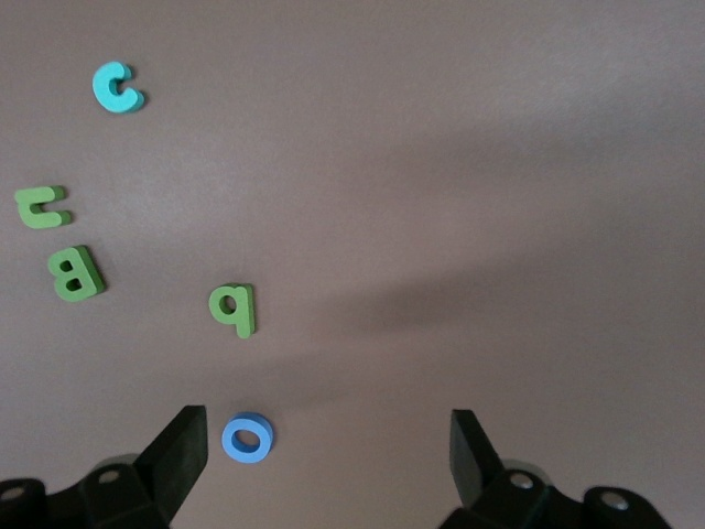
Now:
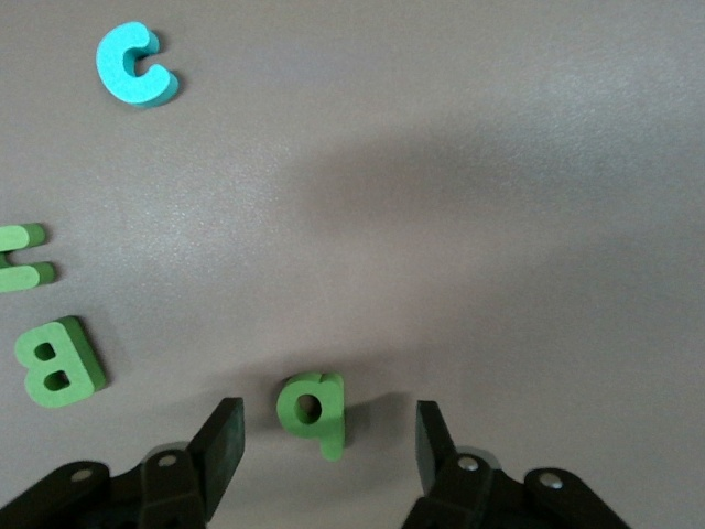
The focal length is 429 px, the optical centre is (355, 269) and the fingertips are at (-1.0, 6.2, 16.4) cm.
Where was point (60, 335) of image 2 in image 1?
[75, 256]
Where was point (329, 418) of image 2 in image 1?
[241, 311]
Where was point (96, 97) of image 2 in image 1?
[92, 107]
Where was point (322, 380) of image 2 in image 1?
[236, 287]
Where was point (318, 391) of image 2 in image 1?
[234, 294]
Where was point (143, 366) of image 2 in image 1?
[127, 278]
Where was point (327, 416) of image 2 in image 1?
[240, 309]
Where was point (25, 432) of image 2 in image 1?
[55, 318]
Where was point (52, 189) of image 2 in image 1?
[67, 164]
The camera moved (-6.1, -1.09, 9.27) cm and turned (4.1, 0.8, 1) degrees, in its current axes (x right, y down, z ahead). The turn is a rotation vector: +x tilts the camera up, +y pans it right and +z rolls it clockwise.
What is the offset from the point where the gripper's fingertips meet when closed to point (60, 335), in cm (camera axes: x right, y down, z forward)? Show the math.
Same point in image 1: (75, 256)
Lens distortion: small
With the camera's turn undone = (75, 256) rotated by (-4.1, -0.8, -1) degrees = (66, 292)
Shift in y = 292 - 335 = -43 px
Pixels from centre = 292 - 269 = 23 px
Depth = (focal length * move down - pixels from centre * move ahead) / shift = (429 * (-1.09) - 23 * 9.27) / (-43) = (-467.61 - 213.21) / (-43) = -680.82 / (-43) = 15.8 cm
Right of the camera ≈ -11.1 cm
Down from the camera ≈ 2.5 cm
From the fingertips = (right, down, depth) - fingertips = (-11.1, 2.5, 15.8) - (-1.0, 6.2, 16.4) = (-10.1, -3.7, -0.6) cm
Is that point where the fingertips would close? no
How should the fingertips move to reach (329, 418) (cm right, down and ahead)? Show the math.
Same point in image 1: (241, 311)
Lens distortion: small
With the camera's turn undone = (241, 311) rotated by (-4.1, -0.8, -1) degrees = (234, 345)
Shift in x = 234 - 329 = -95 px
Pixels from centre = 234 - 355 = -121 px
Depth = (focal length * move right - pixels from centre * move ahead) / shift = (429 * (-6.1) - (-121) * 9.27) / (-95) = (-2616.9 - (-1121.67)) / (-95) = -1495.23 / (-95) = 15.7 cm
Right of the camera = (x - centre x) * depth / focal length = (329 - 355) * 15.7 / 429 = -1.0 cm
Down from the camera = (y - centre y) * depth / focal length = (418 - 269) * 15.7 / 429 = 5.5 cm
From the fingertips = (right, down, depth) - fingertips = (-1.0, 5.5, 15.7) - (-1.0, 6.2, 16.4) = (0.0, -0.7, -0.7) cm
Is that point where the fingertips would close? yes
